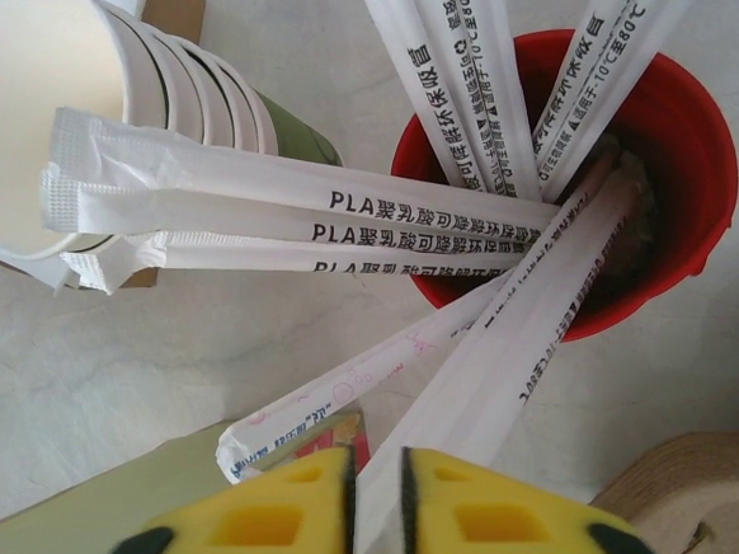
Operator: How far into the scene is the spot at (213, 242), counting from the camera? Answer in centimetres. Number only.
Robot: 12.2
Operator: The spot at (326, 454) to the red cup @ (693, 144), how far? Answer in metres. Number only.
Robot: 0.142
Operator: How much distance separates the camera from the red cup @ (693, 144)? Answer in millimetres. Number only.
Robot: 149
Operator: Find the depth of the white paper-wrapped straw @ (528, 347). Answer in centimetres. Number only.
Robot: 13.9
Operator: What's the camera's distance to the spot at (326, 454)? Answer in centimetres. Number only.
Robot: 8.4
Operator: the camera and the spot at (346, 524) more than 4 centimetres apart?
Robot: yes
